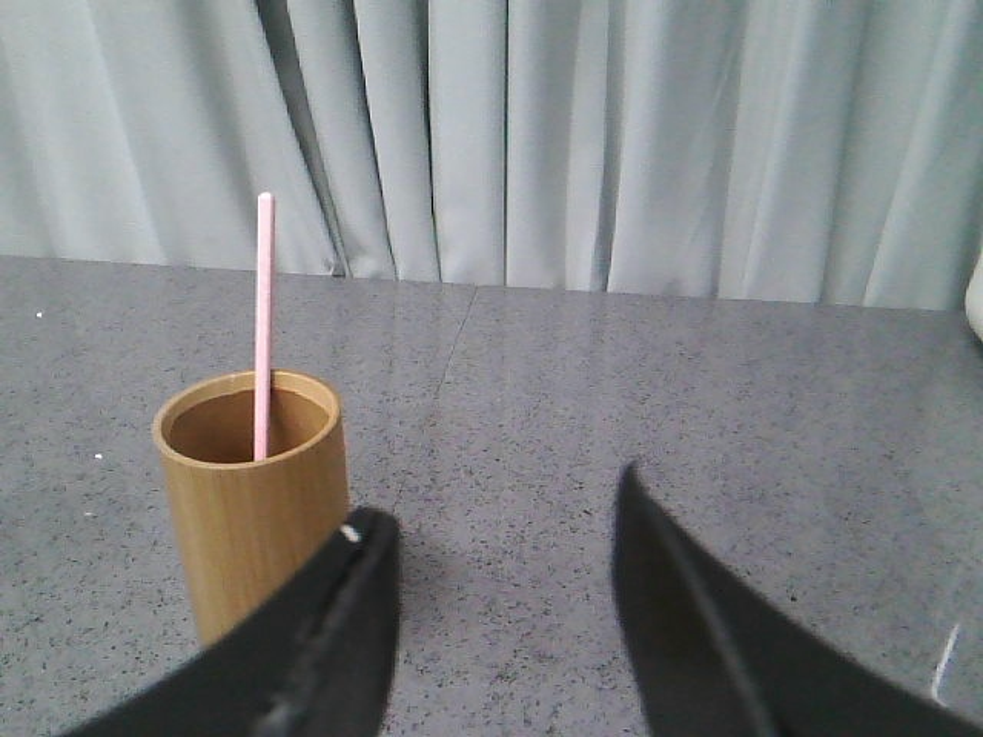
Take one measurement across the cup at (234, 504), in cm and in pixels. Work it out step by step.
Physical span ≈ 7.6 cm
Opposite edges: (172, 519), (345, 480)
Apparent span = sqrt((345 - 172)^2 + (519 - 480)^2) = 177 px
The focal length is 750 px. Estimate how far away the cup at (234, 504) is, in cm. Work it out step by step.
Distance from the camera = focal length * physical span / apparent span = 750 * 7.6 / 177 = 32.2 cm
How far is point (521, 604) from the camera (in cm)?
41.7
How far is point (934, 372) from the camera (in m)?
0.652
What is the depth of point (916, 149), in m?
0.695
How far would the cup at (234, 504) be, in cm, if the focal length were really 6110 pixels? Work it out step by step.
Distance from the camera = focal length * physical span / apparent span = 6110 * 7.6 / 177 = 262.4 cm
